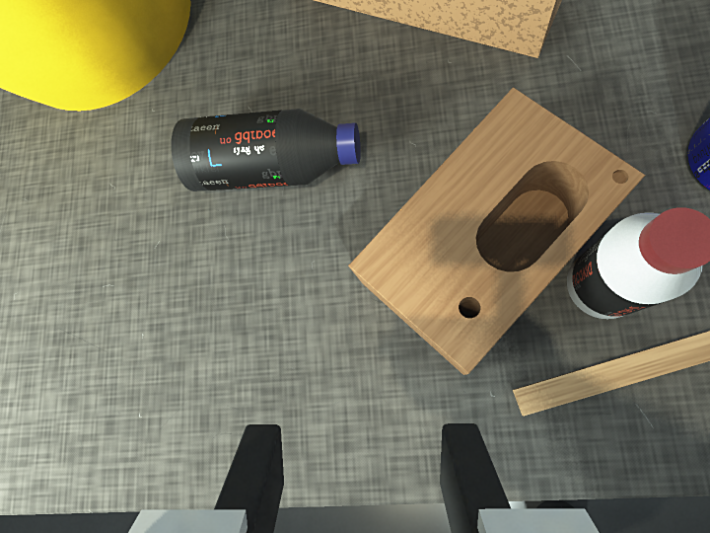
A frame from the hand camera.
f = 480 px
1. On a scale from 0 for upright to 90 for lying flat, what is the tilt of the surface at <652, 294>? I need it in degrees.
about 27 degrees
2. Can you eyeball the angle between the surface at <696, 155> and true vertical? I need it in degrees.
about 0 degrees
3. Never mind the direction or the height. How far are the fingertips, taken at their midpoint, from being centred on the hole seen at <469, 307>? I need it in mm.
about 73 mm
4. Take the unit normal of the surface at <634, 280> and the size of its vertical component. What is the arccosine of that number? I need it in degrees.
about 63 degrees
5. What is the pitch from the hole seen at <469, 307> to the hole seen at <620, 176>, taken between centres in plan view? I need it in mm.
about 122 mm
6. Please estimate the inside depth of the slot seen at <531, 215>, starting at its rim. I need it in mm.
about 48 mm
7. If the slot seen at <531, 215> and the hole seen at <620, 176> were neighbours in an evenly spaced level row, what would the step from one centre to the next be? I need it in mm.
about 57 mm
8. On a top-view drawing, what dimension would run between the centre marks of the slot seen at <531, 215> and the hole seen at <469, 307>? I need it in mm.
about 69 mm
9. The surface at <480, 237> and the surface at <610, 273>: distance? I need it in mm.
about 100 mm
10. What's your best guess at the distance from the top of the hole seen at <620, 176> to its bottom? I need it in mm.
about 4 mm
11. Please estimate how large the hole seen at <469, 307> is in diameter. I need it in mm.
about 13 mm
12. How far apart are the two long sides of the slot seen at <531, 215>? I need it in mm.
about 41 mm
